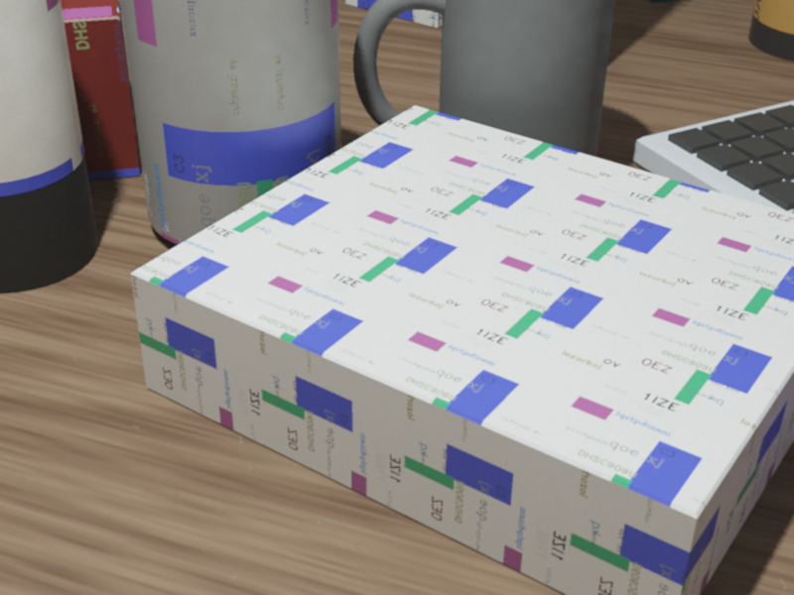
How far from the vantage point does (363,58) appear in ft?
1.507

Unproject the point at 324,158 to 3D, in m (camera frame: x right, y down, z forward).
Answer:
(-0.028, -0.053, 0.427)

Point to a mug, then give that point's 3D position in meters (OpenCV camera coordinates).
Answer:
(507,64), at (0.043, -0.090, 0.436)

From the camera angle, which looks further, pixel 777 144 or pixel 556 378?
pixel 777 144

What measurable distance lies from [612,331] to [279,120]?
0.499 feet

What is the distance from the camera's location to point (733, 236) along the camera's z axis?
0.364 meters

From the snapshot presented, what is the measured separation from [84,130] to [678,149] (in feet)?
0.839

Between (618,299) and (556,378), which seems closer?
(556,378)

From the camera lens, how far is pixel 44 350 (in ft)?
1.262

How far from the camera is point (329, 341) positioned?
313mm

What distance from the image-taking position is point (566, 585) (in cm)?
29.3

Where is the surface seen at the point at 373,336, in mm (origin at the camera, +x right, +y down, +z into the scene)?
(-7, 11, 315)

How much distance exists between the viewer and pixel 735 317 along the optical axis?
0.325 metres

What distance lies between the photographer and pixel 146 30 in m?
0.389

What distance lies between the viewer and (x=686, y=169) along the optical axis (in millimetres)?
478

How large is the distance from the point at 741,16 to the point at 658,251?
14.92 inches

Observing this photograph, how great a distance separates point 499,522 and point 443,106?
0.733ft

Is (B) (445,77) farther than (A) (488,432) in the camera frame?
Yes
